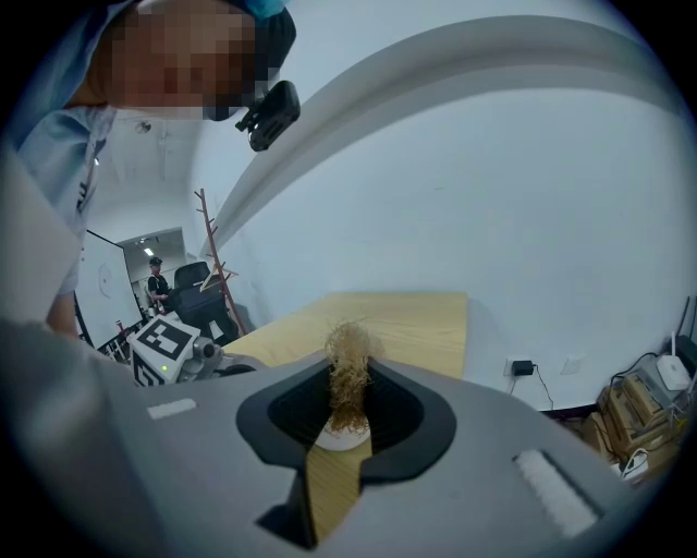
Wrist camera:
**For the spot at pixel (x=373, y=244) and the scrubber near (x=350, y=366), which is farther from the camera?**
spot at pixel (x=373, y=244)

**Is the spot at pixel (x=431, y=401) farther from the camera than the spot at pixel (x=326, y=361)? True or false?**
false

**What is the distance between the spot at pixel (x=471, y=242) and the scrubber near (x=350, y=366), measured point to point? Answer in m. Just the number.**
0.495

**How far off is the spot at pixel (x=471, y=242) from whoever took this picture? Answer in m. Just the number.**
0.408

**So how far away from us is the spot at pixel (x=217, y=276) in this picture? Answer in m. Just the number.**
1.109

